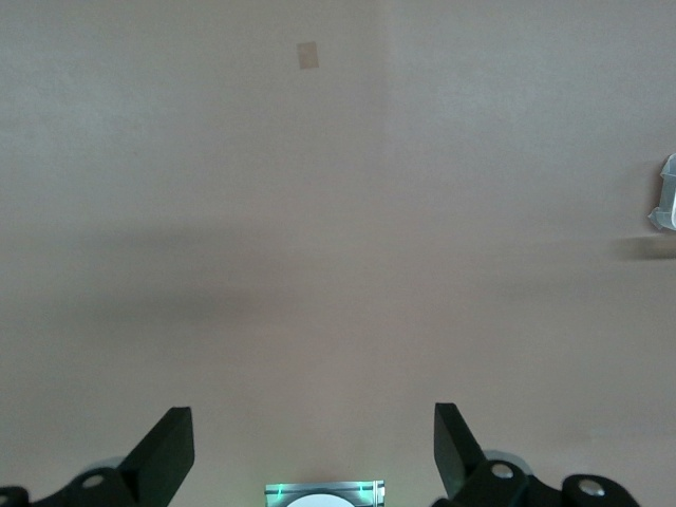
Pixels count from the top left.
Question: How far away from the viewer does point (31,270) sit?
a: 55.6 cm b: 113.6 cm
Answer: a

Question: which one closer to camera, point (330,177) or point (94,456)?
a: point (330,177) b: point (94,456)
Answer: a

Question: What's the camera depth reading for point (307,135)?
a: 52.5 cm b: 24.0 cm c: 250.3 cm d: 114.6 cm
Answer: a

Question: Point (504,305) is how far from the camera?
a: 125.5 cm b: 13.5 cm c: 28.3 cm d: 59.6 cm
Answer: d

